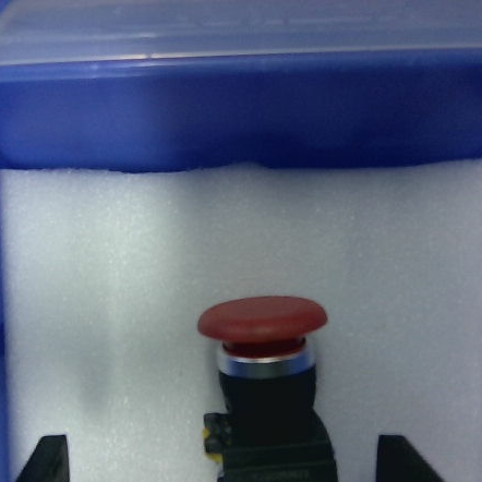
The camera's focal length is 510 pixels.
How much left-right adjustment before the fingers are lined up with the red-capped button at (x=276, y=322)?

right by 0.012 metres

